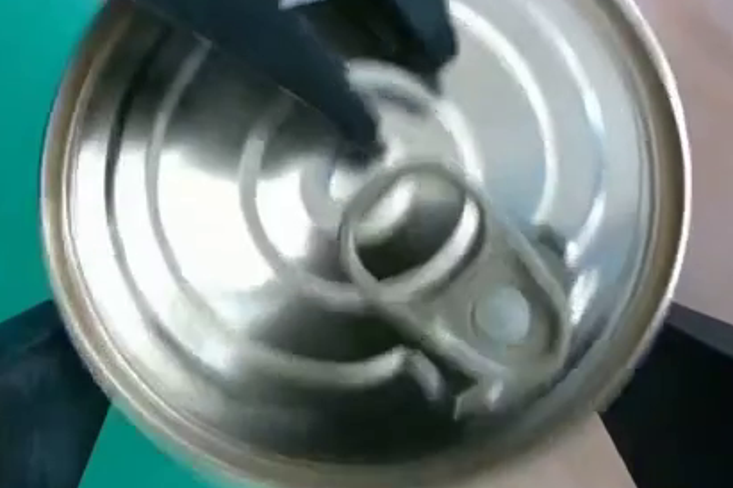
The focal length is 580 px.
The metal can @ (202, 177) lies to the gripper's left.
